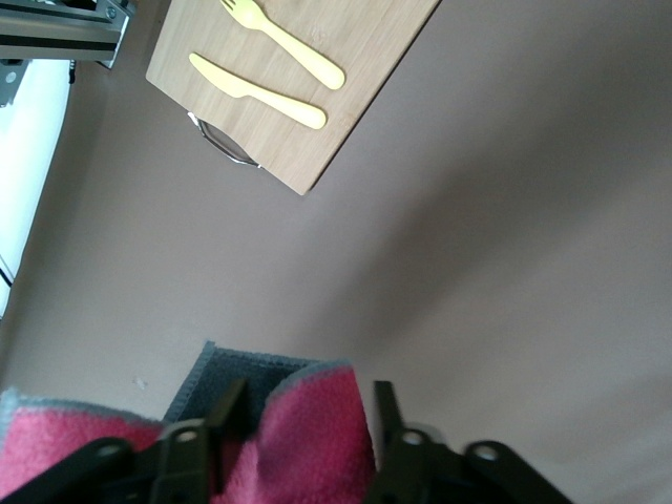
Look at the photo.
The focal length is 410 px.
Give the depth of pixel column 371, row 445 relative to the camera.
Roughly 13.6 centimetres from the viewpoint.
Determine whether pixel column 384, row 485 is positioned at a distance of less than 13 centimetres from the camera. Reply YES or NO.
YES
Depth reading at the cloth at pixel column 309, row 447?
Approximately 12.8 centimetres.
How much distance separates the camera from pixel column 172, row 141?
Looks like 52.6 centimetres.
